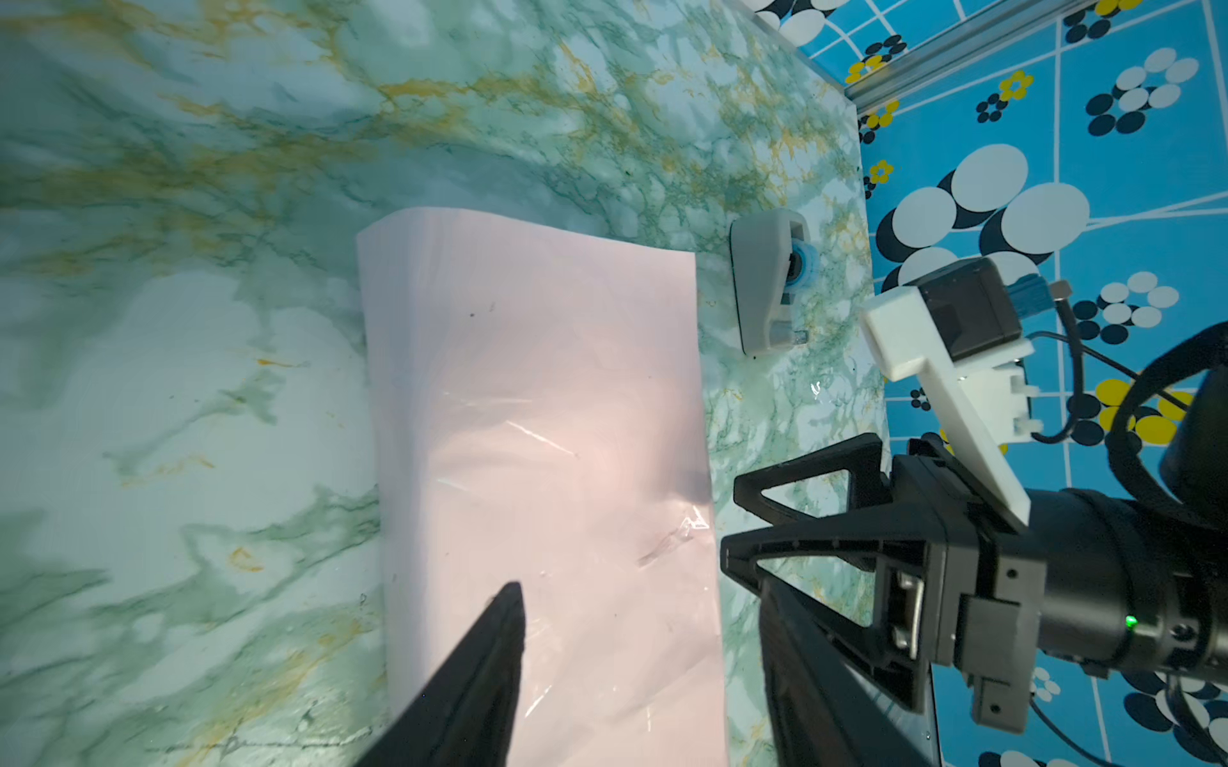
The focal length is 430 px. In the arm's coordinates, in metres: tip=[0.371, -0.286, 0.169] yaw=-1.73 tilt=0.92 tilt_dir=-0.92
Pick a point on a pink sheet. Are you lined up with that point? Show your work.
Pink sheet: pixel (535, 344)
Going straight down, the gripper lands at: (489, 537)
Offset right in the picture ≈ 0.014 m
Offset up in the picture ≈ 0.066 m
Picture right, in the arm's axes = (cos(yaw), sin(yaw)) = (cos(-1.73), sin(-1.73)) = (-0.159, -0.987)
Picture up, in the arm's axes = (-sin(yaw), cos(yaw)) = (0.987, -0.159)
Move = offset right × picture right + offset up × picture up = 0.014 × (-0.159, -0.987) + 0.066 × (0.987, -0.159) = (0.063, -0.024) m
Target = tip + move = (0.371, -0.286) + (0.063, -0.024) = (0.434, -0.310) m
Length of the move = √(0.063² + (-0.024)²) = 0.067 m
Lined up (within 0.02 m)? 0.067 ≥ 0.02, so no
